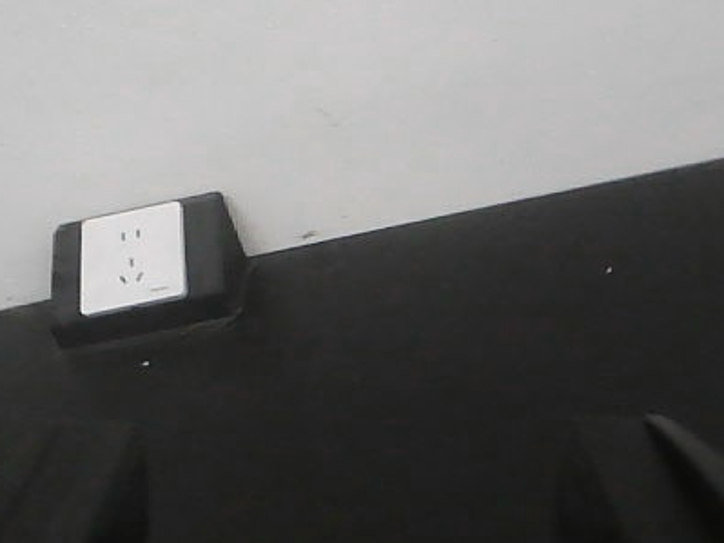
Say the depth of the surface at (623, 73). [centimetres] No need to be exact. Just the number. 70
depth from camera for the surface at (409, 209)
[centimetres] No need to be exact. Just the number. 76
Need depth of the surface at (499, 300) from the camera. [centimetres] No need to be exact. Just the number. 63
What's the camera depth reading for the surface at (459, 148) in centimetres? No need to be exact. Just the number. 73
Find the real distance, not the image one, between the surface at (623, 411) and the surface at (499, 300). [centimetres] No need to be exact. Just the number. 14
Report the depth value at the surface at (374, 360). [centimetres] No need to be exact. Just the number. 61
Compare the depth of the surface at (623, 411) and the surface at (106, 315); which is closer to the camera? surface at (623, 411)
